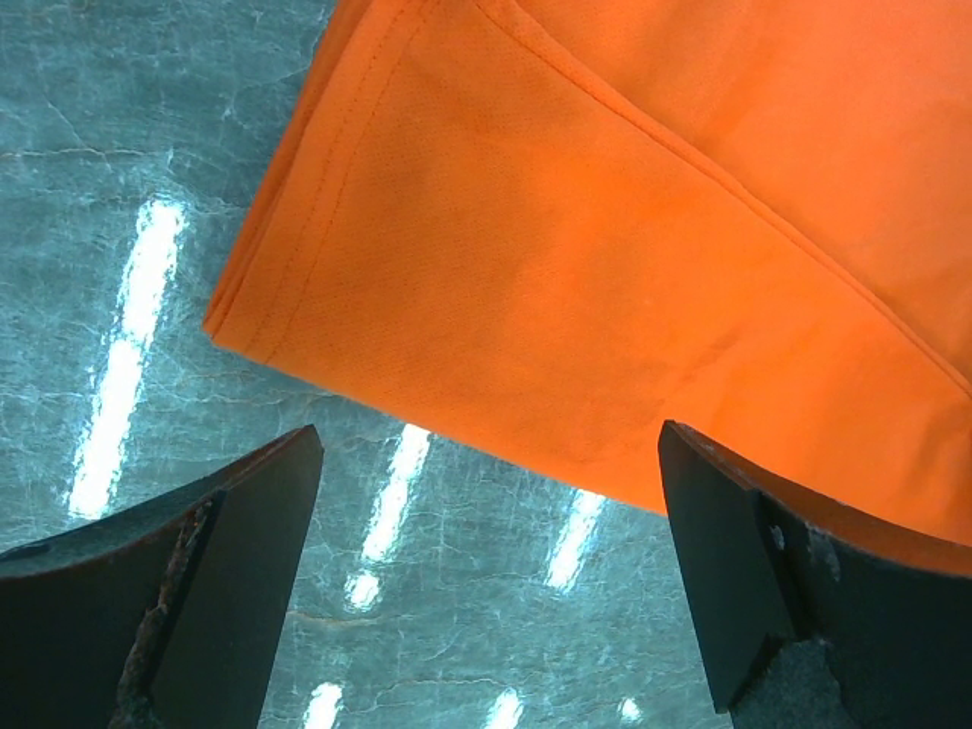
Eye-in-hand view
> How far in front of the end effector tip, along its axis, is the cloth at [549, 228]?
3.4 inches
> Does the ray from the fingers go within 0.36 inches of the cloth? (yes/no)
no
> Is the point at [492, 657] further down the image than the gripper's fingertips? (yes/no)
yes
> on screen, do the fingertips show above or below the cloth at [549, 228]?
below
